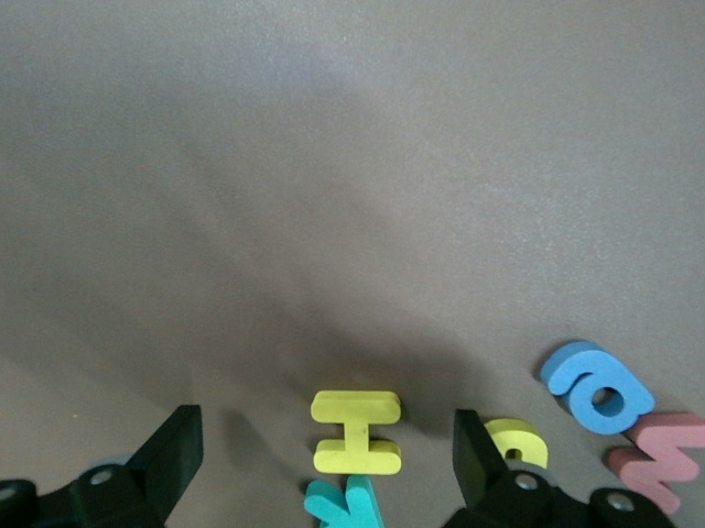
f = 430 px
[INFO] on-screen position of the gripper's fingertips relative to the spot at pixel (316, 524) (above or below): Above.
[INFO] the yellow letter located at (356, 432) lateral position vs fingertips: 1.0 centimetres right.
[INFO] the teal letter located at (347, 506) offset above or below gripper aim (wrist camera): 2.7 centimetres down.
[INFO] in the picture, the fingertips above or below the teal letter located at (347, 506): Above.
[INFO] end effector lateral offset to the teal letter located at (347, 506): 0.7 centimetres right.
